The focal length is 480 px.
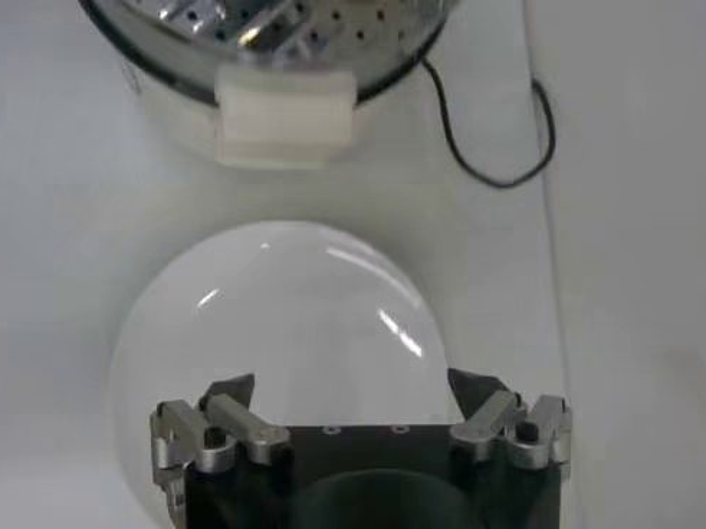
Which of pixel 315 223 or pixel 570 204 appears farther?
pixel 570 204

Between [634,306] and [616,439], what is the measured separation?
0.488 feet

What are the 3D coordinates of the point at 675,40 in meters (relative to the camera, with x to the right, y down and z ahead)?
(0.403, -0.280, 0.612)

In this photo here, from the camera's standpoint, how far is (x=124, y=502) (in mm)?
408

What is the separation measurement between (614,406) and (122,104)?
605 millimetres

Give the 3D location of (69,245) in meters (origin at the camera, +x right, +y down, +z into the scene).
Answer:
(-0.264, -0.018, 0.429)

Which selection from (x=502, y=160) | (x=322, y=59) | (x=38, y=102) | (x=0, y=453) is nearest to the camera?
(x=322, y=59)

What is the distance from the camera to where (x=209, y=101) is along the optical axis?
0.31 m

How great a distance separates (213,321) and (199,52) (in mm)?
248

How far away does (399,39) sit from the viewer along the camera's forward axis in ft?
0.96

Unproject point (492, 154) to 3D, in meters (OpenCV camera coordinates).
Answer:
(0.155, -0.122, 0.537)

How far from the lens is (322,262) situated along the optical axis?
463mm

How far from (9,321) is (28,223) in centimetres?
9.1

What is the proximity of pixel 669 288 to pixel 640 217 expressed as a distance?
0.289 feet

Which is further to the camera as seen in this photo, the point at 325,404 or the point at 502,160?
the point at 502,160

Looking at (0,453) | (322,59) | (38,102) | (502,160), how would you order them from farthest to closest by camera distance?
1. (502,160)
2. (38,102)
3. (0,453)
4. (322,59)

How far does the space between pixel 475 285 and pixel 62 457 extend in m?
0.43

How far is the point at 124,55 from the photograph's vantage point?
297mm

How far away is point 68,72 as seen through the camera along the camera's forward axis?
451 mm

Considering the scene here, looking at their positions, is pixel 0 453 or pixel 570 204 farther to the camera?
pixel 570 204

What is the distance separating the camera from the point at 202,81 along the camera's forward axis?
0.973 feet

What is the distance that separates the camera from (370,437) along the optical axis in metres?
0.16

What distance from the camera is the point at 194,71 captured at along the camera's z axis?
0.29 meters
